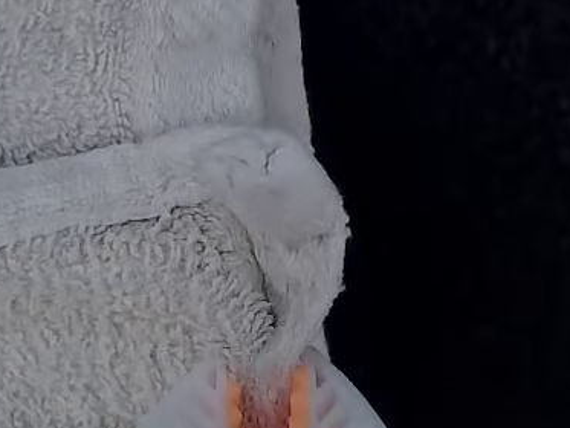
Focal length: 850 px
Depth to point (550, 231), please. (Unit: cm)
13.8 cm.
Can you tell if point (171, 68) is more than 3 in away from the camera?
Yes.
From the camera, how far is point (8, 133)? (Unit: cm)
12.8 cm.
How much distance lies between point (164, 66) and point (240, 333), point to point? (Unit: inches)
1.7 in.
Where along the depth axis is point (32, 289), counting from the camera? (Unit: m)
0.131 m.
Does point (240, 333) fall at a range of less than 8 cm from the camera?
No.
